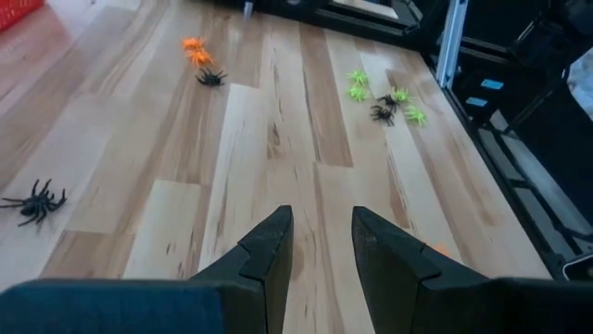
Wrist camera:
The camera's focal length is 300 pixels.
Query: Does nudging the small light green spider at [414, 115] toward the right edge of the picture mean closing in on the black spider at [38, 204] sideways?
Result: No.
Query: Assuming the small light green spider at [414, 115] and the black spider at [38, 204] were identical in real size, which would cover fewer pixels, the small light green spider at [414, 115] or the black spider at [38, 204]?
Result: The small light green spider.
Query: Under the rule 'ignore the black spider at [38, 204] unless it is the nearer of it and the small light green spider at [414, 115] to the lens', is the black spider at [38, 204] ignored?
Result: No.
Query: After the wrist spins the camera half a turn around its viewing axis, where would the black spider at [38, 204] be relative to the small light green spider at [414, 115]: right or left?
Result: Right.
